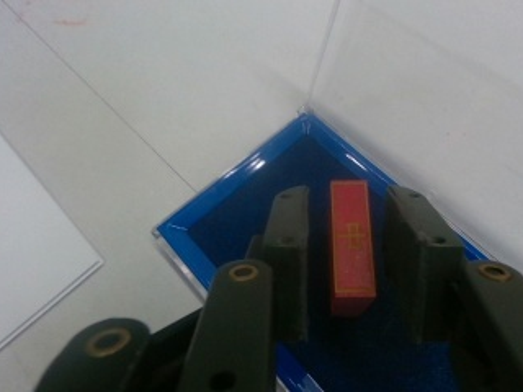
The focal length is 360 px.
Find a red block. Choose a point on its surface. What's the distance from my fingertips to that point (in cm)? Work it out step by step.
Where the fingertips would meet: pixel (342, 222), depth ≈ 11.2 cm
Red block: pixel (352, 245), depth ≈ 9.1 cm
Ahead = object depth − fingertip depth = 9.1 − 11.2 = -2.1 cm
Right of the fingertips ≈ 0.1 cm
Down from the fingertips ≈ 0.4 cm
Total distance = √(ahead² + right² + down²) = √((-2.1)² + 0.1² + 0.4²) = 2.1 cm
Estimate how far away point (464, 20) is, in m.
0.213
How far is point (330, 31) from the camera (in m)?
0.210
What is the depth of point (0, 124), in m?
0.183
